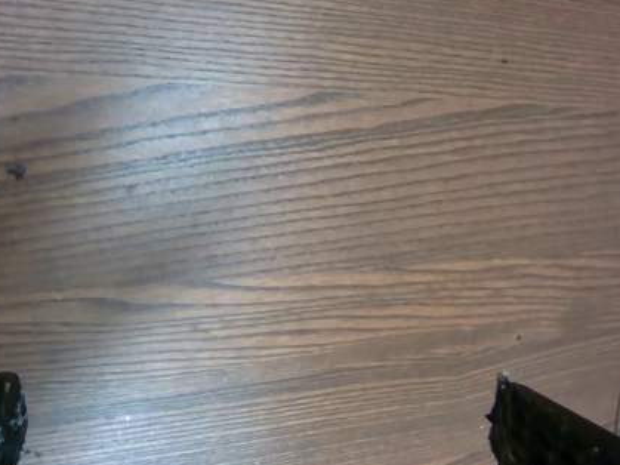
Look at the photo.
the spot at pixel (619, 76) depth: 0.419 m
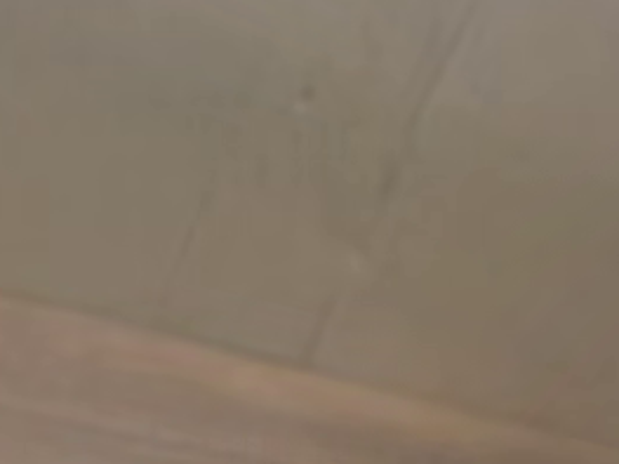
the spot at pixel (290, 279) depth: 0.680 m
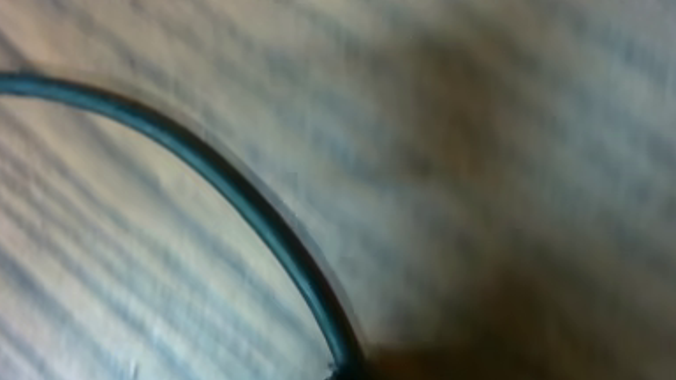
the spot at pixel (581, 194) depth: 0.087 m
